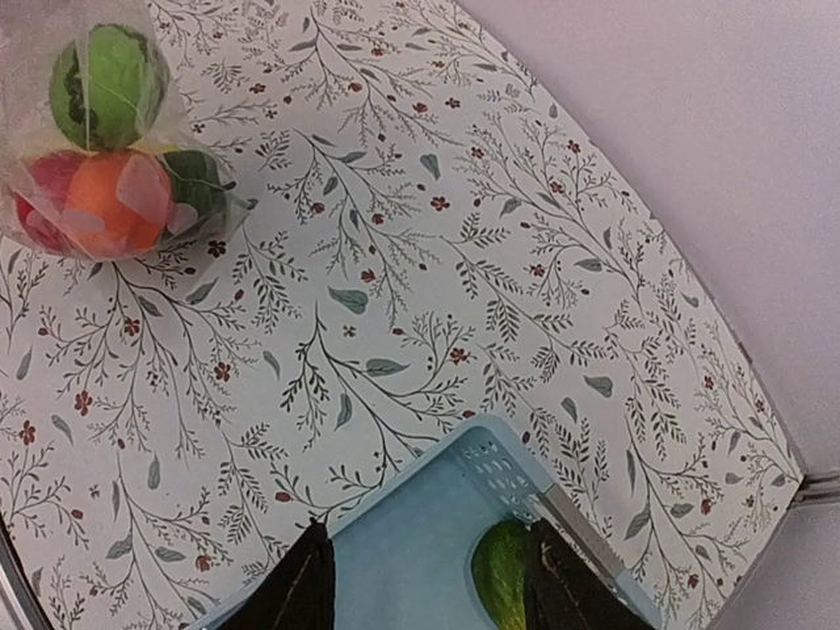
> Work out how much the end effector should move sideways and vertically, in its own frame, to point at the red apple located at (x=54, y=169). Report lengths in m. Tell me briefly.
Move the gripper 0.217 metres left and 0.081 metres up.
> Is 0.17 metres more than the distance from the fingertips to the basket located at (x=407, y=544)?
no
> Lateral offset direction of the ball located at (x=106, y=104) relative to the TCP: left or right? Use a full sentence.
To grasp the ball located at (x=106, y=104), the jaws have to slide left.
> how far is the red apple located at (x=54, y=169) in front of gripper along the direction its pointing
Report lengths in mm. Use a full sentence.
The approach-axis offset between the TCP and the red apple located at (x=54, y=169) is 148 millimetres.
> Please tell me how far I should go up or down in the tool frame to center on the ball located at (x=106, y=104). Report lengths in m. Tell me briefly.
Move the gripper 0.112 metres up.
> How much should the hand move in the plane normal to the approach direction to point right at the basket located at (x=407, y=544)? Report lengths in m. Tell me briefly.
Go 0.011 metres left and 0.184 metres down.
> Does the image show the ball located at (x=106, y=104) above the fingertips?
Yes.
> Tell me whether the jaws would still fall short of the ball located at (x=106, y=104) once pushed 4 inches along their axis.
yes
